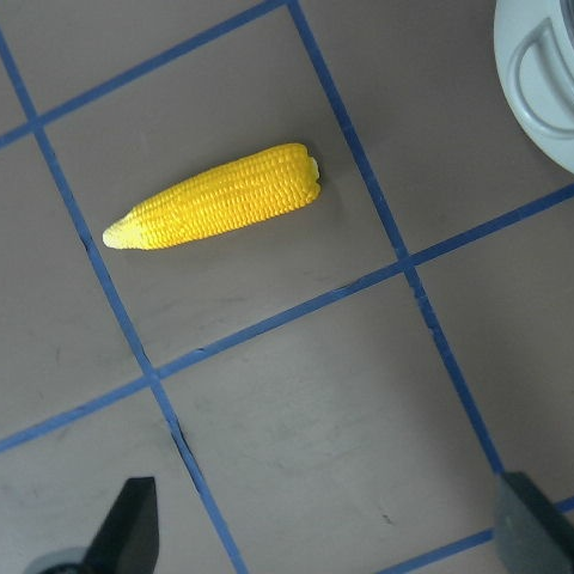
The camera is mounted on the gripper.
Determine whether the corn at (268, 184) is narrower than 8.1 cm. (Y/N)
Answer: Y
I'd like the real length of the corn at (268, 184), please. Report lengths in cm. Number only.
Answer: 18.7
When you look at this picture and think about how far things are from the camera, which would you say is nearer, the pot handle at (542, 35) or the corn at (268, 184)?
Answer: pot handle
